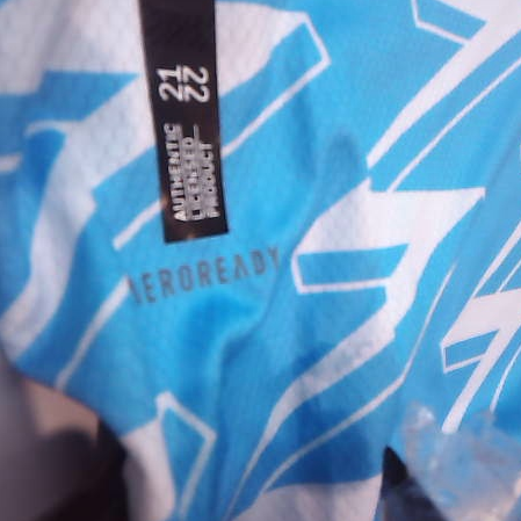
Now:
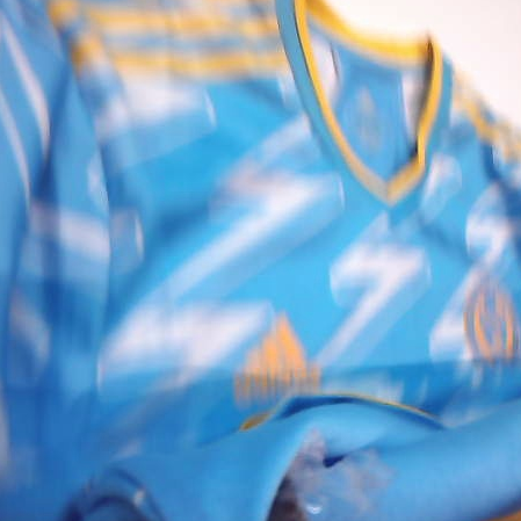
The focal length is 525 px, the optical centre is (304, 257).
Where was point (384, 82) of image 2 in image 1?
out of view
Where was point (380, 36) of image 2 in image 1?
out of view
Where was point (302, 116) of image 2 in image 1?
out of view
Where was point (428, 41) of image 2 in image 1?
out of view
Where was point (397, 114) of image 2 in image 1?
out of view
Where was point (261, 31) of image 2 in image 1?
out of view
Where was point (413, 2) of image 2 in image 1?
out of view
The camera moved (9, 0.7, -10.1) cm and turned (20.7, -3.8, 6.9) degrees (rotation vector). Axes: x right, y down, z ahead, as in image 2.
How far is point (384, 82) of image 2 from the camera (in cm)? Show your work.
Same point in image 1: out of view, so can't triangulate
Depth ≈ 35.8 cm
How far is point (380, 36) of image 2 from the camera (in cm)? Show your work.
Same point in image 1: out of view, so can't triangulate
Depth ≈ 37.0 cm
